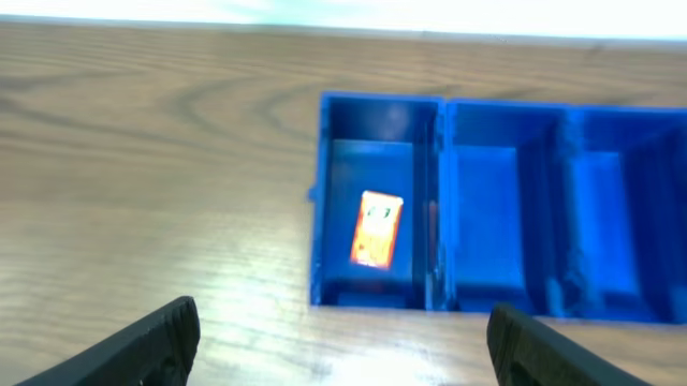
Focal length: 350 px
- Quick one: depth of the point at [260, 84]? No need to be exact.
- about 14 inches
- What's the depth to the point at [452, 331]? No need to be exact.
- about 12 inches
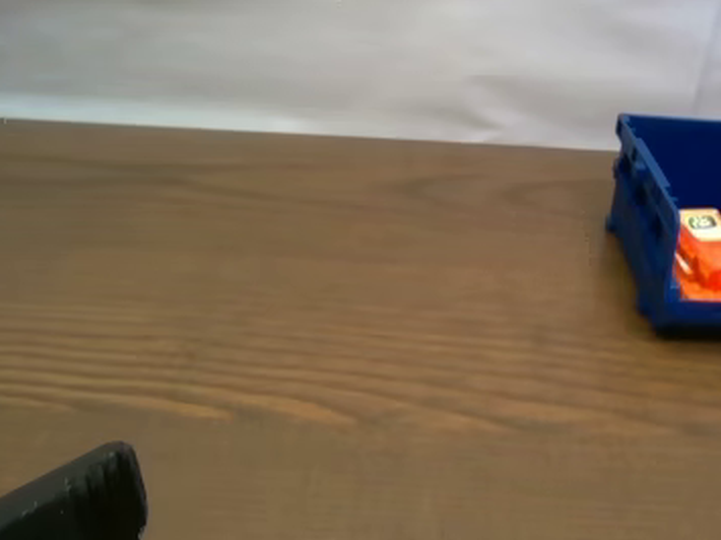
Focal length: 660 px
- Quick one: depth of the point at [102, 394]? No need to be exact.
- about 14 inches
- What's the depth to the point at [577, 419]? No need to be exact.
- about 13 inches
